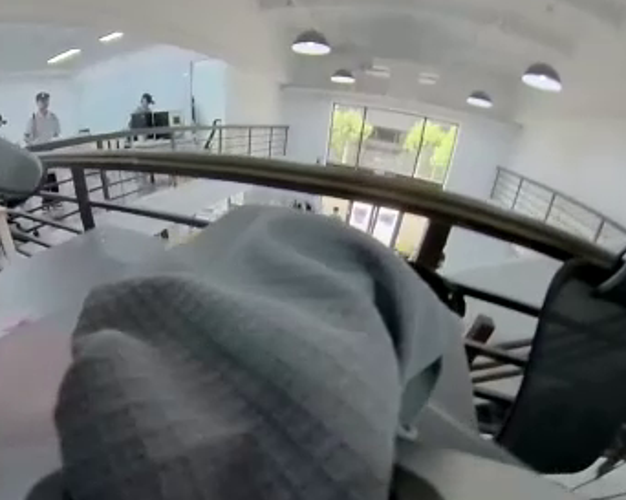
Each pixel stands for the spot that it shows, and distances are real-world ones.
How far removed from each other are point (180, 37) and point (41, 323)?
3.962 metres

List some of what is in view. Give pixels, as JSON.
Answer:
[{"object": "grey garment", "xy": [240, 352]}]

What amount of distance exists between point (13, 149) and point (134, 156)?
914mm

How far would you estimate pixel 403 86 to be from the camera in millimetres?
5640

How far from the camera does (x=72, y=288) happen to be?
49.8cm

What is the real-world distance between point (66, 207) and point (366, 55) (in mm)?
6017

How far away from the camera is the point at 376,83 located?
5.753 meters

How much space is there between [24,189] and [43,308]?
564 millimetres

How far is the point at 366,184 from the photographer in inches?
27.55

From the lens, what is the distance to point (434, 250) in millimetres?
732

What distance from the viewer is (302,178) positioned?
72.7 cm

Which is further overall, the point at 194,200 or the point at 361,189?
the point at 194,200

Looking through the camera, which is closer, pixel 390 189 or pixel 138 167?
pixel 390 189

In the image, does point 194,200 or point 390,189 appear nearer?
point 390,189

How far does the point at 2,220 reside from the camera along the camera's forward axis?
0.874 m

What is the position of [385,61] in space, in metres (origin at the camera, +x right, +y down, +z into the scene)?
(1.623, -3.843, 5.314)

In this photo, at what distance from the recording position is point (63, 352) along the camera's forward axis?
0.340 m

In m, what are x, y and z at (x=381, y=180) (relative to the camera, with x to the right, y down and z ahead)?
(0.172, -0.172, 0.699)
